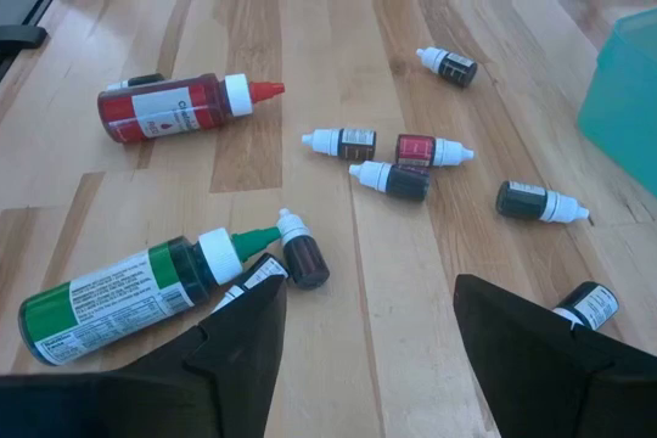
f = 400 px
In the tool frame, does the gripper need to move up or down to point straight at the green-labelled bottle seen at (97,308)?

down

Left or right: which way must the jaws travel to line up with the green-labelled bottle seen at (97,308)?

left

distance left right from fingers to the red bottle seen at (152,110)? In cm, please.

left 12.9

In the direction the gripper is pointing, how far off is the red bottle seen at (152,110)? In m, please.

0.170

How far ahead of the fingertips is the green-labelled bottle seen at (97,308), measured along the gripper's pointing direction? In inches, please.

2.1

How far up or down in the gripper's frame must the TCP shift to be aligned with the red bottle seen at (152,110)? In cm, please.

up 3.4

